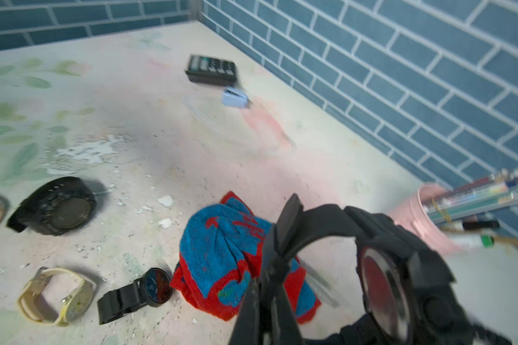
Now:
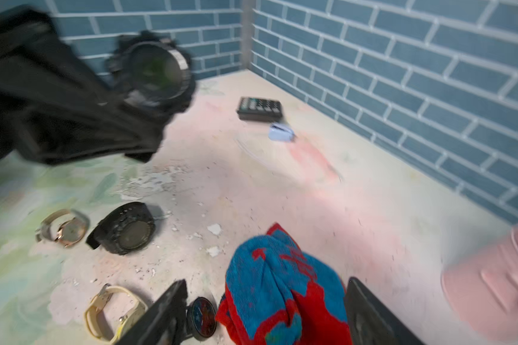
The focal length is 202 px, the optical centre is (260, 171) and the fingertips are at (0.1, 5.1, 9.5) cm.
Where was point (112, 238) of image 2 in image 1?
[41, 219]
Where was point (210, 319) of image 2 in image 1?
[165, 286]
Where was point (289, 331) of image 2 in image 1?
[239, 287]
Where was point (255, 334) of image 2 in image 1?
[209, 293]
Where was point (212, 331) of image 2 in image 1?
[168, 297]
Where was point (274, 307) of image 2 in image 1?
[226, 268]
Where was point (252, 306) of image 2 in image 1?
[206, 270]
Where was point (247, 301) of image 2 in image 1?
[201, 266]
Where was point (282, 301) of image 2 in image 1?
[234, 262]
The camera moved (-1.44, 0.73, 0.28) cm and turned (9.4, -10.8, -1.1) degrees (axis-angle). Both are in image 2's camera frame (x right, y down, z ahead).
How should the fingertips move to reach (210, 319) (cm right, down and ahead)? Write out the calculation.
Match in image 1: (165, 286)
Lens distortion: small
Without the rotation = (165, 286) rotated by (-9.4, 10.8, 1.1) degrees = (198, 322)
Parallax in x = 198 - 210 = -12 px
Pixels from centre = 198 - 260 = -62 px
Depth = (focal length * move right - pixels from centre * move ahead) / parallax = (202 * (-1.44) - (-62) * 0.28) / (-12) = (-290.88 - (-17.36)) / (-12) = -273.52 / (-12) = 22.8 cm
Right of the camera ~ -5.6 cm
Down from the camera ~ 15.6 cm
From the fingertips = (right, down, depth) - fingertips = (-5.6, 15.6, 22.8) - (0.1, 5.1, 9.5) = (-5.7, 10.5, 13.3) cm
If I closed now, would that point be between the fingertips? no
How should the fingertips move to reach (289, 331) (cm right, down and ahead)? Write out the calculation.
Match in image 1: (239, 287)
Lens distortion: small, but non-square pixels can throw off triangulation
Depth by eye ~ 20.2 cm
Right of the camera ~ 2.9 cm
Down from the camera ~ 14.9 cm
From the fingertips = (right, down, depth) - fingertips = (2.9, 14.9, 20.2) - (0.1, 5.1, 9.5) = (2.8, 9.8, 10.7) cm
If I closed now, would that point be between the fingertips? no
